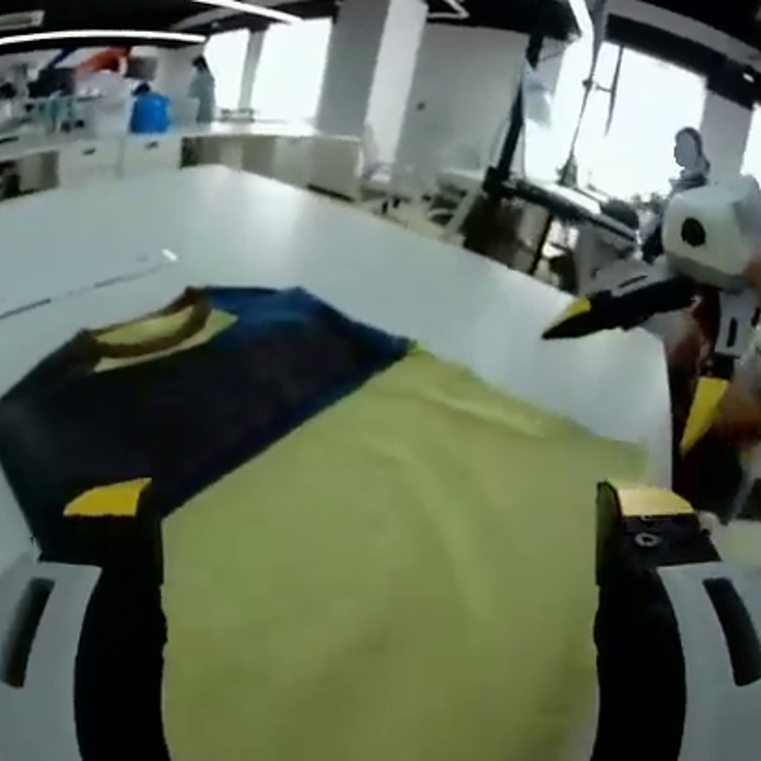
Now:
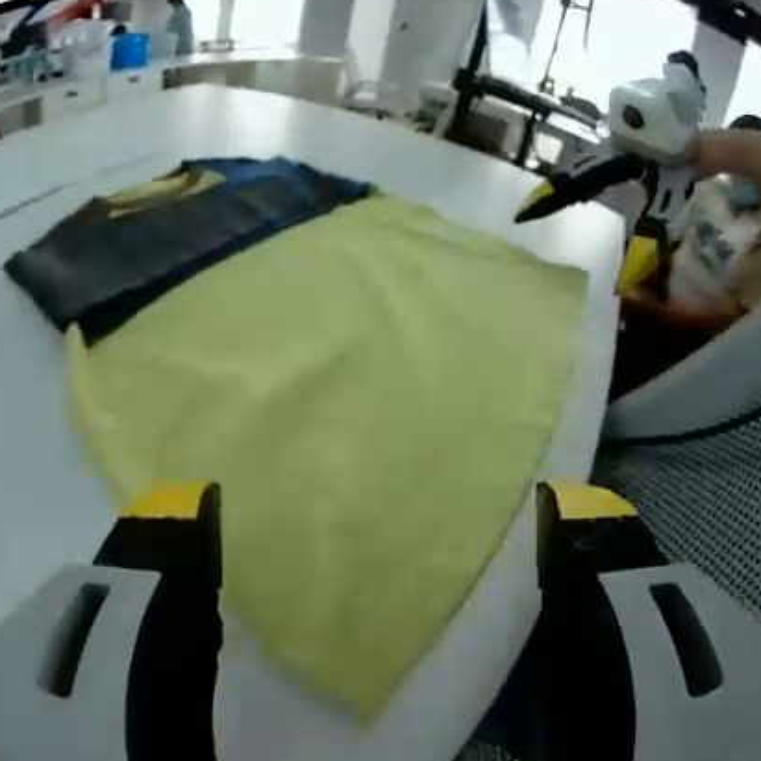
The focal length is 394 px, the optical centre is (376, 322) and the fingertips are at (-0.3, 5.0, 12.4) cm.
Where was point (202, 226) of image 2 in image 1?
[210, 407]
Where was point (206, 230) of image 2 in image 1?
[215, 414]
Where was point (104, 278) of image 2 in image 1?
[92, 472]
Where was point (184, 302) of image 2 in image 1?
[191, 533]
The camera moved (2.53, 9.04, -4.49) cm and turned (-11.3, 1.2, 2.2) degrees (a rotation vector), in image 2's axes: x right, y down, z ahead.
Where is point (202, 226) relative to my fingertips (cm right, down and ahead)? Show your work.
Match in image 1: (210, 407)
Lens distortion: too large to triangulate
Depth ≈ 28.9 cm
Right of the camera ≈ -14.0 cm
Down from the camera ≈ -7.7 cm
From the fingertips = (right, down, depth) − fingertips = (-14.0, -7.7, 28.9) − (-0.3, 5.0, 12.4) = (-13.7, -12.7, 16.5) cm
Between the fingers? no
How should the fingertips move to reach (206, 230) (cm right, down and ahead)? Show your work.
Match in image 1: (215, 414)
Lens distortion: too large to triangulate
Depth ≈ 28.7 cm
Right of the camera ≈ -13.5 cm
Down from the camera ≈ -7.4 cm
From the fingertips = (right, down, depth) − fingertips = (-13.5, -7.4, 28.7) − (-0.3, 5.0, 12.4) = (-13.2, -12.4, 16.3) cm
Between the fingers? no
